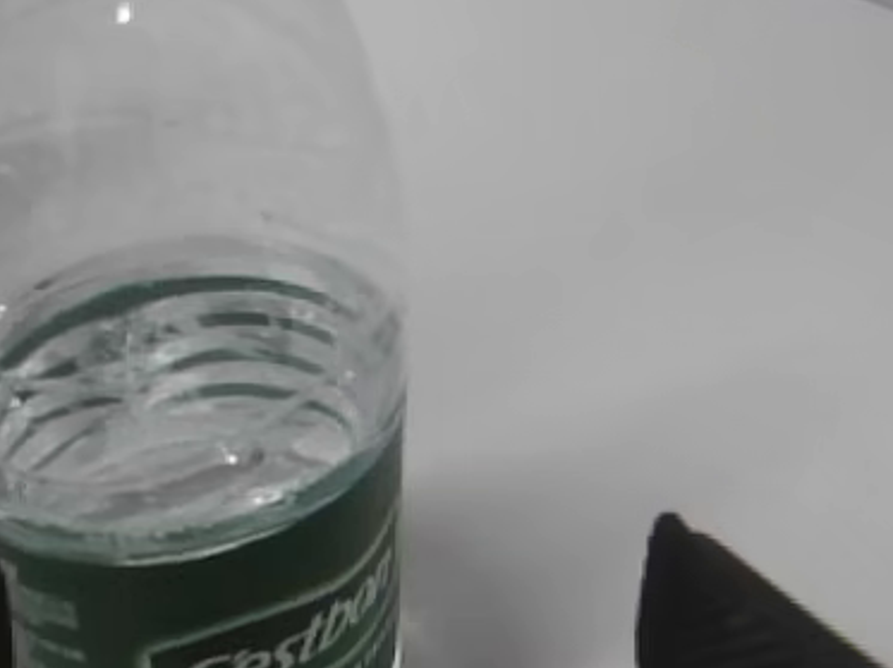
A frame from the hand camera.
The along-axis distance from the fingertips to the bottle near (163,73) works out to 34.3 cm.
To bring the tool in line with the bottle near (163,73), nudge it left.
